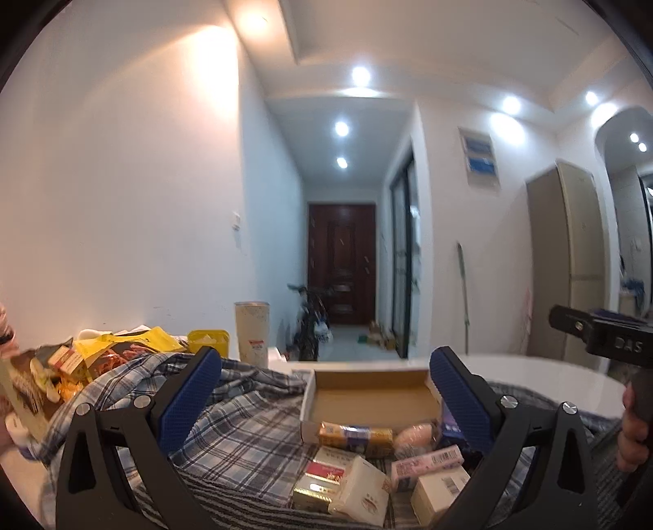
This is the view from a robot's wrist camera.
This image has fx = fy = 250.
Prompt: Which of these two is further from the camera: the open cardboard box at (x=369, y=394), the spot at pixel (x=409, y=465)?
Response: The open cardboard box at (x=369, y=394) is the more distant one.

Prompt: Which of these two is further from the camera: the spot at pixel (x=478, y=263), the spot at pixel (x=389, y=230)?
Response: The spot at pixel (x=389, y=230) is the more distant one.

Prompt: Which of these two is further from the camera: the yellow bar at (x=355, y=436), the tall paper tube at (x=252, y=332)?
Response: The tall paper tube is the more distant one.

